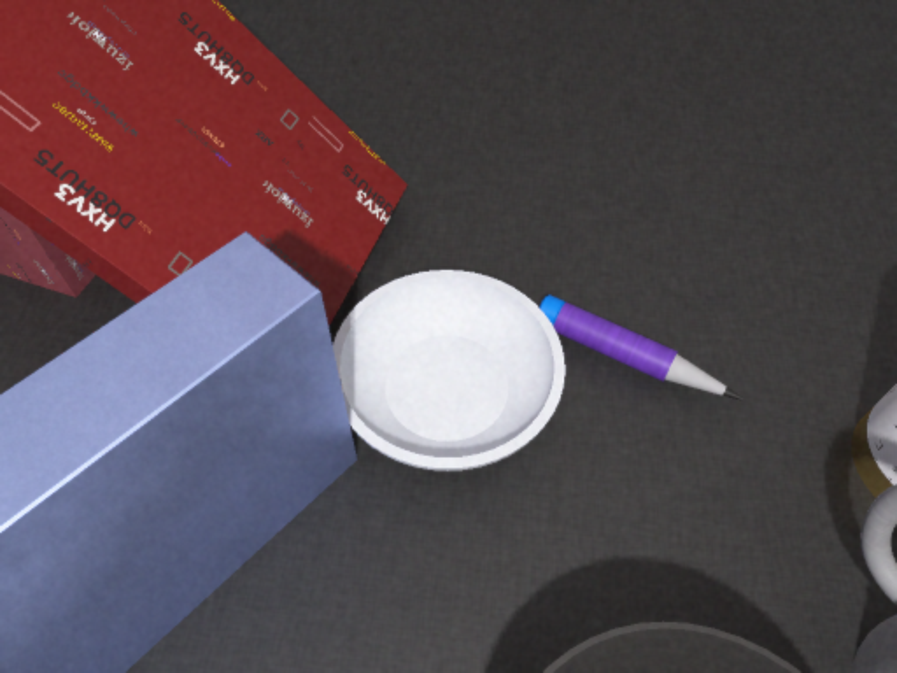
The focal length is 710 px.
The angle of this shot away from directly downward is 35°.
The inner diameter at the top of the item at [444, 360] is 3.9 in.
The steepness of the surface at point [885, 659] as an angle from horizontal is 90°.
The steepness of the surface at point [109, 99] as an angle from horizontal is 43°.
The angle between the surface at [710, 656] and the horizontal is 82°.
